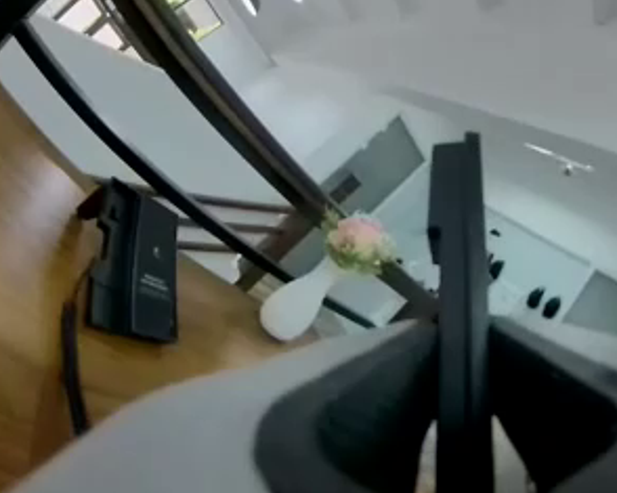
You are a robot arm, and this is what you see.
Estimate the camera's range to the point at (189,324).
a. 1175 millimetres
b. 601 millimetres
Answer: b. 601 millimetres
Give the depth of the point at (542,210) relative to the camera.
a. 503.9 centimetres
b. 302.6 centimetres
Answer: b. 302.6 centimetres
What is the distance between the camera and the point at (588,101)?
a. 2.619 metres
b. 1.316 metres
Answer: b. 1.316 metres
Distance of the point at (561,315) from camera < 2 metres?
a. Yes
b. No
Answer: b. No
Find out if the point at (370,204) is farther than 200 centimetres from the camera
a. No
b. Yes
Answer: b. Yes
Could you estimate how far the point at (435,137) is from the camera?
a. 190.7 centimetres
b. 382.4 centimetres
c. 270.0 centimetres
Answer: b. 382.4 centimetres
